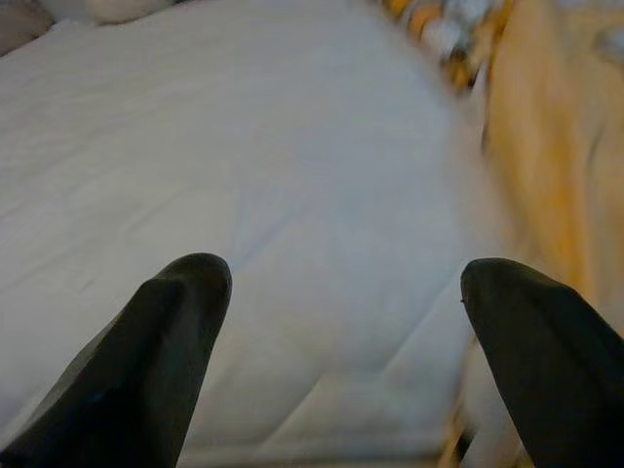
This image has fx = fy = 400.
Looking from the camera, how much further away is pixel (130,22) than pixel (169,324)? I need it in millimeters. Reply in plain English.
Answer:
The extra depth of pixel (130,22) over pixel (169,324) is 955 mm.
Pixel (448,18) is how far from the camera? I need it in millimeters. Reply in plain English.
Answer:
Pixel (448,18) lies at roughly 450 mm from the camera.
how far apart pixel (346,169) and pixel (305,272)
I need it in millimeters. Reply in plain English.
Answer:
A string stretched from pixel (346,169) to pixel (305,272) would measure 109 mm.
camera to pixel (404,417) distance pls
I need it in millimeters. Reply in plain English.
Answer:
From where the picture was taken, pixel (404,417) is about 233 mm away.
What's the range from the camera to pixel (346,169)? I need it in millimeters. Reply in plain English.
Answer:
From the viewpoint of this photo, pixel (346,169) is 336 mm away.
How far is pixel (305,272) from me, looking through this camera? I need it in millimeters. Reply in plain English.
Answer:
The camera is separated from pixel (305,272) by 270 mm.
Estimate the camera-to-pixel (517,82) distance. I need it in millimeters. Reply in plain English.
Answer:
The z-distance from the camera to pixel (517,82) is 280 mm.
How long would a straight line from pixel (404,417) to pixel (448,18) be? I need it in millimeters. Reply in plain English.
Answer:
Straight-line distance, pixel (404,417) to pixel (448,18): 428 mm.
